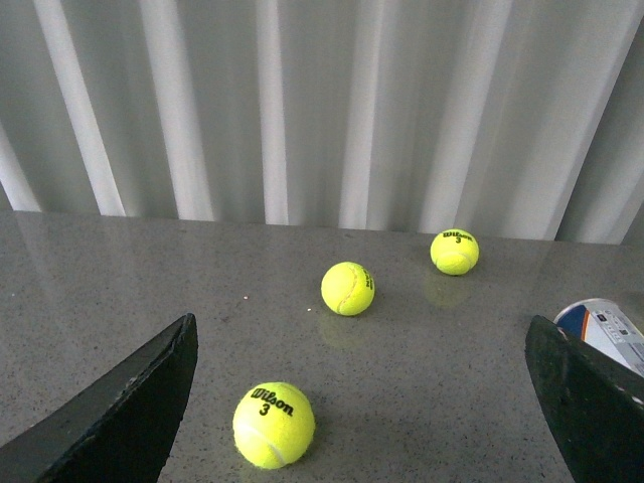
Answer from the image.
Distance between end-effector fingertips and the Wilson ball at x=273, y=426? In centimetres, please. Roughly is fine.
25 cm.
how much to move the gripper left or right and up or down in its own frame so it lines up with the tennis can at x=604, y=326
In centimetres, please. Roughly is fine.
Right: 26 cm / down: 19 cm.
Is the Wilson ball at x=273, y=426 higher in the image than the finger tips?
No.
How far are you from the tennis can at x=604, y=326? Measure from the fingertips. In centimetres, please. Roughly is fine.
39 cm.
